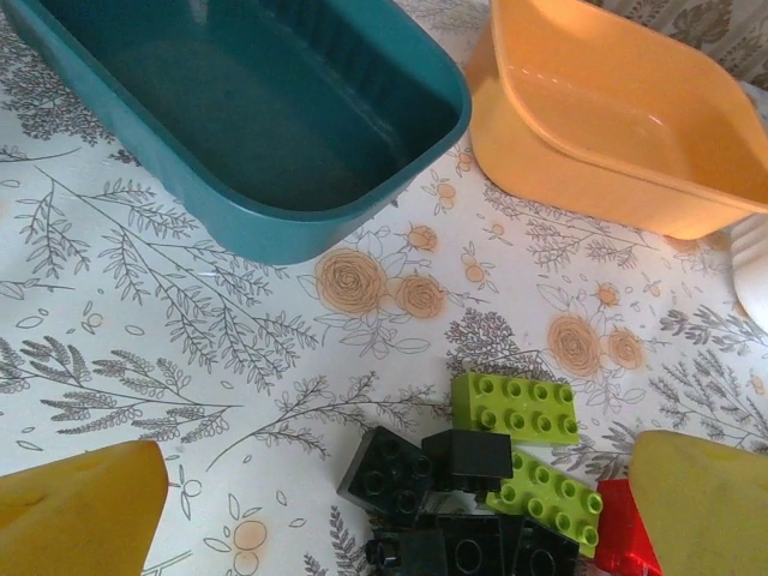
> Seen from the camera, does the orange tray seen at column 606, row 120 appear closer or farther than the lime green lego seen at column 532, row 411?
Farther.
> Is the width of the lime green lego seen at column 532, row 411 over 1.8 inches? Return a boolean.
False
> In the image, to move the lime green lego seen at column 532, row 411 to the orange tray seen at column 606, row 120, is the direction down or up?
Up.
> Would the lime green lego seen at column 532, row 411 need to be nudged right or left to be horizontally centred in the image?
Left.
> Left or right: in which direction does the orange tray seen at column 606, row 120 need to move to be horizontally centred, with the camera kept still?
Left.
